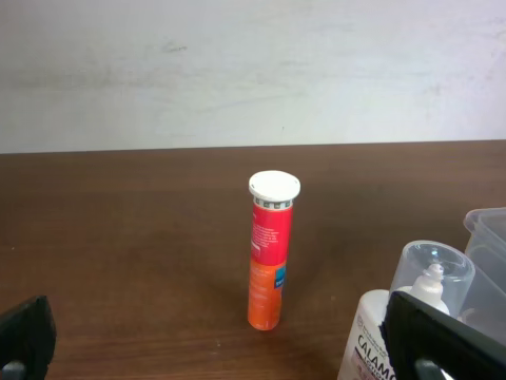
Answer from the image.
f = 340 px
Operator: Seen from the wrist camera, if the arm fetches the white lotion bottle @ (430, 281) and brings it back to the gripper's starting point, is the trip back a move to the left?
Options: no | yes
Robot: yes
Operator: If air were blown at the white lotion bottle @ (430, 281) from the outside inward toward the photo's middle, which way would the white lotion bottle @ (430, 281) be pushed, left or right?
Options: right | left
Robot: left
